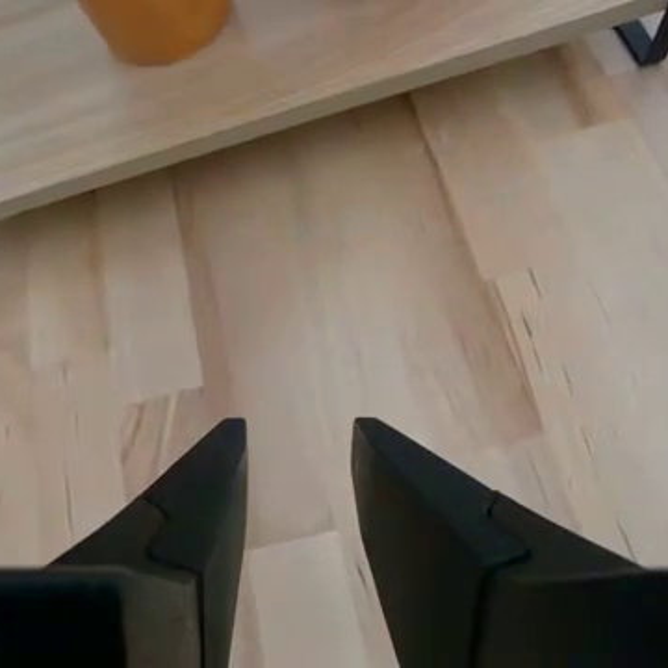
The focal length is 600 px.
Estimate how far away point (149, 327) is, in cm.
30.9
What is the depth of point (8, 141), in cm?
32.1
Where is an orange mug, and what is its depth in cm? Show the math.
Location: (154, 30)
Edges: (99, 32), (218, 32)
Apparent size = 218 - 99 = 119 px
True size ~ 6.1 cm
Depth = focal length * true size / apparent size = 600 * 6.1 / 119 = 30.8 cm
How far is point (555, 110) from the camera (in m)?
0.302
